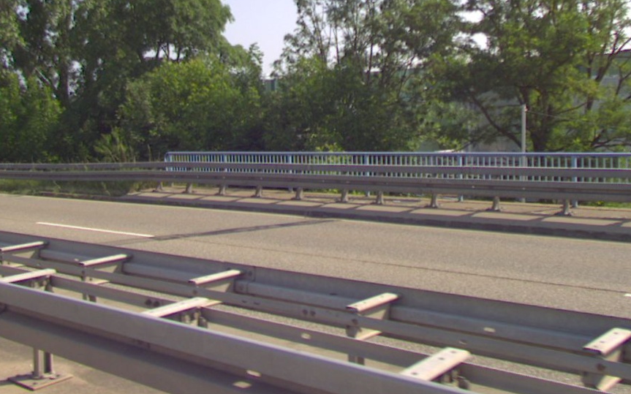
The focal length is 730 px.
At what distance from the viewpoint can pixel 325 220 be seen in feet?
51.1

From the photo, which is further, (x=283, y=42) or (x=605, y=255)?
(x=283, y=42)

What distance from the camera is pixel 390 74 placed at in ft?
92.5

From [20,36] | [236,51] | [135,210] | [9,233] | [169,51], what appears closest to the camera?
[9,233]

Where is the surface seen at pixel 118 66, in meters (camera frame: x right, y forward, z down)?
(-10.08, 36.40, -6.46)

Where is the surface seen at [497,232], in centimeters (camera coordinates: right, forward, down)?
(320, 1321, 60)

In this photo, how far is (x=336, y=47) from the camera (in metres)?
29.8

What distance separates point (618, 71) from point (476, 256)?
13.9 m

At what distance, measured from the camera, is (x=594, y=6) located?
19873 millimetres

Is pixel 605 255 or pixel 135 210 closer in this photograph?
pixel 605 255

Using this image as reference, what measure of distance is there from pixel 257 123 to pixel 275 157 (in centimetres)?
502

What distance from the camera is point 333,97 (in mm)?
23093

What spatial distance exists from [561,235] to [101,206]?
12.9 meters

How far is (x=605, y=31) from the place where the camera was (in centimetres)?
1995

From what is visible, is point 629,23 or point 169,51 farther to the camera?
point 169,51

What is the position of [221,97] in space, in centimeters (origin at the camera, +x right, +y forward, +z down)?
(-344, 2618, -350)

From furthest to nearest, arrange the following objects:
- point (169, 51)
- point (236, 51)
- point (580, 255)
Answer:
point (236, 51)
point (169, 51)
point (580, 255)

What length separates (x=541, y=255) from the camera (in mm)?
10950

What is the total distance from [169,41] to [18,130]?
375 inches

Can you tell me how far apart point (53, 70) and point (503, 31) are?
3030 centimetres

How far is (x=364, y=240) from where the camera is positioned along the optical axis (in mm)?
12690

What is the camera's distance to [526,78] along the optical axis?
64.8 ft

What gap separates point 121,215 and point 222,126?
804 centimetres
